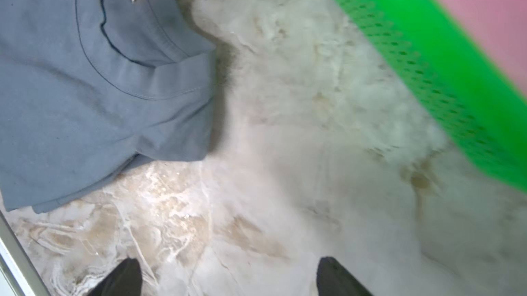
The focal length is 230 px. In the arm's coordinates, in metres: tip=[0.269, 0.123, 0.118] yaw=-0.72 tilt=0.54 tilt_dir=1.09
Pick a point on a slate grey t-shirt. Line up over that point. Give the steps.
Slate grey t-shirt: pixel (88, 68)
Going straight down, the gripper lands at: (249, 209)
Offset right in the image ≈ -0.149 m
Offset up in the image ≈ 0.118 m
Image right, in the arm's axes = (cos(yaw), sin(yaw)) = (cos(-0.72), sin(-0.72)) = (0.752, -0.659)
Image up, in the arm's axes = (-sin(yaw), cos(yaw)) = (0.659, 0.752)
Move = offset right * image right + offset up * image up = -0.149 * (0.752, -0.659) + 0.118 * (0.659, 0.752) = (-0.034, 0.187) m
New position = tip + move = (0.269, 0.123) + (-0.034, 0.187) = (0.235, 0.310) m
Distance to move = sqrt((-0.034)^2 + 0.187^2) = 0.190 m
Lined up before moving (within 0.02 m)? 0.190 >= 0.02, so no
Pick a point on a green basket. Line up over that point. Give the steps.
Green basket: pixel (482, 112)
Going straight down, the gripper lands at: (249, 209)
Offset right in the image ≈ 0.101 m
Offset up in the image ≈ 0.061 m
Image right, in the arm's axes = (cos(yaw), sin(yaw)) = (cos(-0.72), sin(-0.72)) = (0.752, -0.659)
Image up, in the arm's axes = (-sin(yaw), cos(yaw)) = (0.659, 0.752)
Move = offset right * image right + offset up * image up = 0.101 * (0.752, -0.659) + 0.061 * (0.659, 0.752) = (0.116, -0.021) m
New position = tip + move = (0.269, 0.123) + (0.116, -0.021) = (0.385, 0.102) m
Distance to move = sqrt(0.116^2 + (-0.021)^2) = 0.118 m
Lined up before moving (within 0.02 m)? 0.118 >= 0.02, so no
